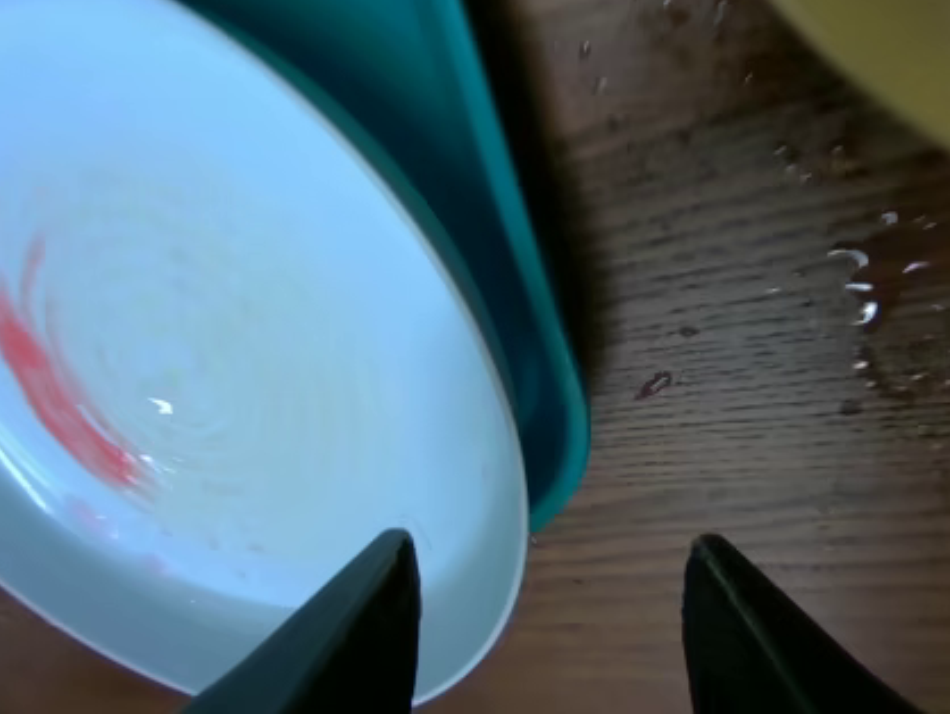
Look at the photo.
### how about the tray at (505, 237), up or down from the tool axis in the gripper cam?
up

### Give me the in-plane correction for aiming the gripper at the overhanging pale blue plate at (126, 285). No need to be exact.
10 centimetres left and 0 centimetres up

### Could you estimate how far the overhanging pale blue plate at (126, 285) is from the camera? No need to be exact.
roughly 17 centimetres

